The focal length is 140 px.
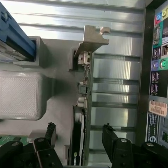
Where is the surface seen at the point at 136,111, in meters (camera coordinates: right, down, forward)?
(0.085, 0.045, 0.231)

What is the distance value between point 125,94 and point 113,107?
0.03m

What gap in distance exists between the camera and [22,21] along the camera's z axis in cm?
21.5

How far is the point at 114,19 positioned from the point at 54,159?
0.737 ft

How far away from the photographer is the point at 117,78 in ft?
0.77

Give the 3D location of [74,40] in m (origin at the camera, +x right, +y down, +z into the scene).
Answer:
(-0.016, -0.071, 0.224)

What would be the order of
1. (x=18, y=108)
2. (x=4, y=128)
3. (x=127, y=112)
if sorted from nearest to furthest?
(x=18, y=108), (x=4, y=128), (x=127, y=112)

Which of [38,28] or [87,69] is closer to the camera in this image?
[87,69]

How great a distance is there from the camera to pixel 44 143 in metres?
0.09

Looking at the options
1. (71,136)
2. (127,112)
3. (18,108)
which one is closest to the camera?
(18,108)

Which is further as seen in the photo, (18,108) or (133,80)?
(133,80)

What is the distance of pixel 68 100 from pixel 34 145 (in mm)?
129

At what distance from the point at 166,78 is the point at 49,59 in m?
0.17

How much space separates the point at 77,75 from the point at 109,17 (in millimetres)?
110

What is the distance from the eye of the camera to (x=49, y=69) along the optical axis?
8.43 inches

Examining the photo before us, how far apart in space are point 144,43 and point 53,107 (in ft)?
0.57

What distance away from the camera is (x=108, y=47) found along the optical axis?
23.1cm

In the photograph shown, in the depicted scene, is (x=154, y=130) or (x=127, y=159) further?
(x=154, y=130)

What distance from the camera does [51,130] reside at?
0.422 feet

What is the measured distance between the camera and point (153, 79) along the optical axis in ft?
0.70

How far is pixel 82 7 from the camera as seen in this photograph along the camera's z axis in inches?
8.85

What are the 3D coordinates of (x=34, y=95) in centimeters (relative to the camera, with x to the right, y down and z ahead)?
(-2.8, 0.7, 7.6)

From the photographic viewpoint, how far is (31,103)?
0.08 meters
